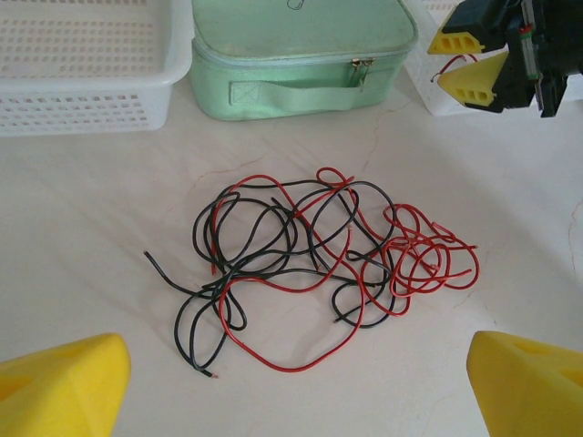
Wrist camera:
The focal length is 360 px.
in-plane offset from the tool axis to the white basket at (x=89, y=66) (millimetres; positive means right and down) = (-238, -53)
the mint-green case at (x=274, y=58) horizontal side vs hand = left
forward reach from the fingertips to the white basket at (x=89, y=66) (millimetres) = 375
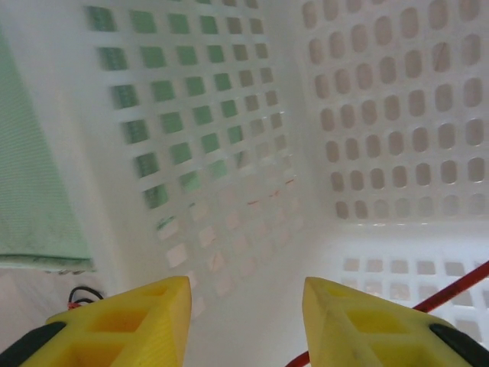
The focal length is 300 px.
in-plane offset from the tool axis to the white basket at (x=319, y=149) (millimetres; use signs: + is right and down) = (36, -20)
forward reach from the fingertips to the white basket (millimetres) = 73
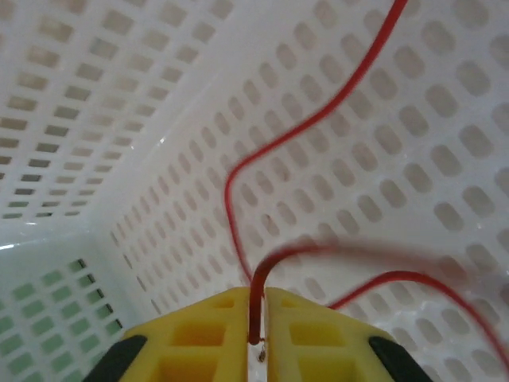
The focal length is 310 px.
in-plane offset from the tool axis to the white basket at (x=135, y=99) (millimetres; positive means right and down) = (-51, -48)
forward reach from the fingertips to the white basket (millimetres) = 63
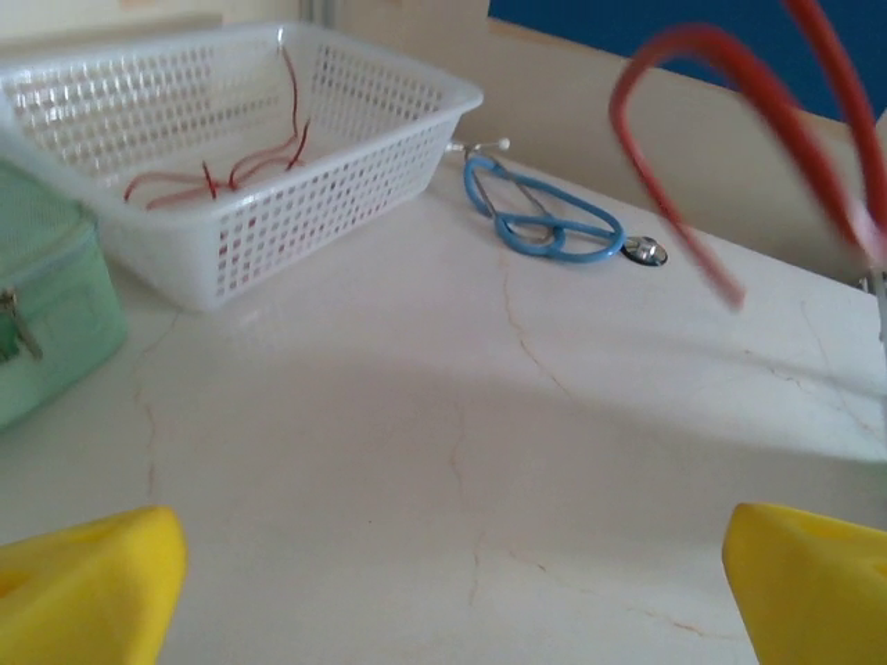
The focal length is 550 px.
forward reach from the fingertips to the mint-green case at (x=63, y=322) (millimetres) = 198
